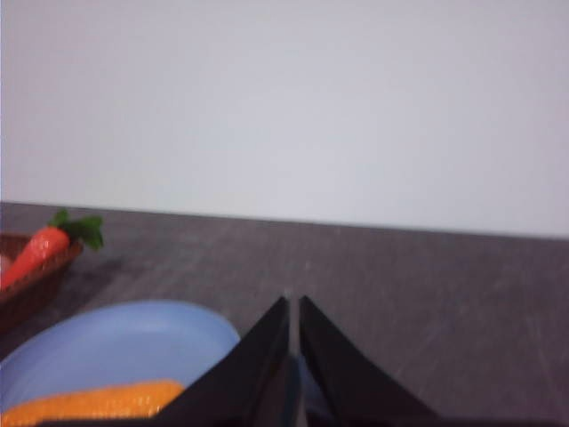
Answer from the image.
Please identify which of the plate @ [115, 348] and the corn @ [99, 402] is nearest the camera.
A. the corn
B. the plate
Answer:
A.
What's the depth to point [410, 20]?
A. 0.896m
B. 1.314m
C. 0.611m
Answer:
C.
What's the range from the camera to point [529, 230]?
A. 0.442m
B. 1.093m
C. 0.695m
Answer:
C.
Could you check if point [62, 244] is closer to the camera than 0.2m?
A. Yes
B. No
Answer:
B.
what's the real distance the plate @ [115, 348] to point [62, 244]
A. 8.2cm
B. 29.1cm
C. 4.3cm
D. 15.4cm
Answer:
D.
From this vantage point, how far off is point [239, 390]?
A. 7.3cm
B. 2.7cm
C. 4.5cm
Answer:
A.
